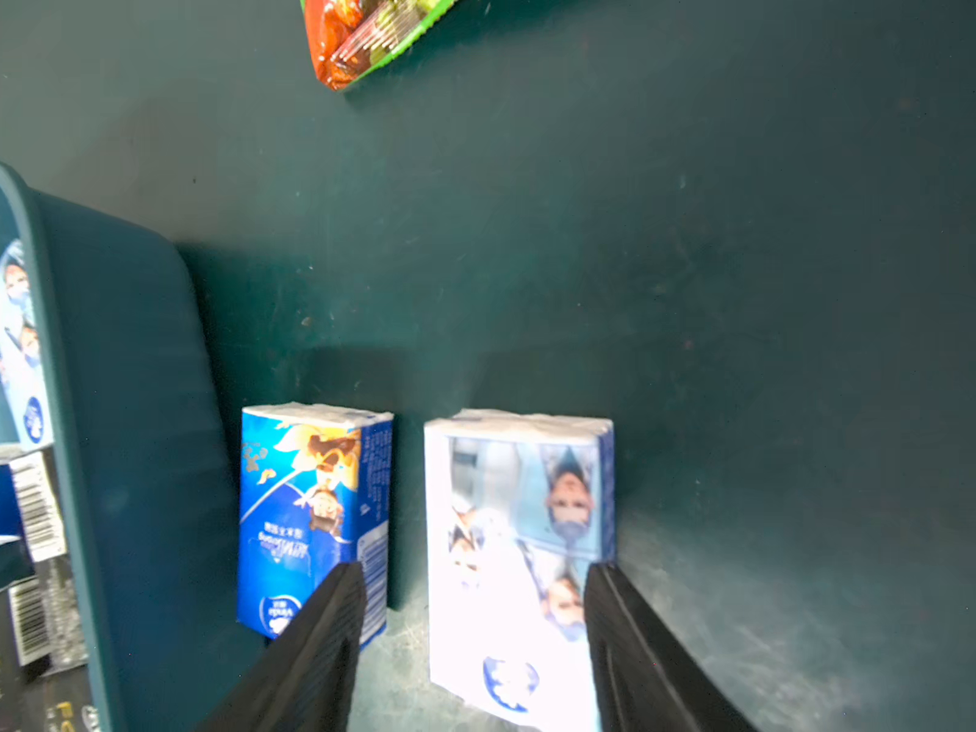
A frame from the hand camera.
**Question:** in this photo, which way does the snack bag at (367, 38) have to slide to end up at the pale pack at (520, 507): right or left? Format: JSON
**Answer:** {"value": "right"}

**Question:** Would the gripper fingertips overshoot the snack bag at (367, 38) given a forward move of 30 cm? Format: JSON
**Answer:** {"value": true}

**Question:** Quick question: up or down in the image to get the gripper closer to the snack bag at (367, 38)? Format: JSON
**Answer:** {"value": "up"}

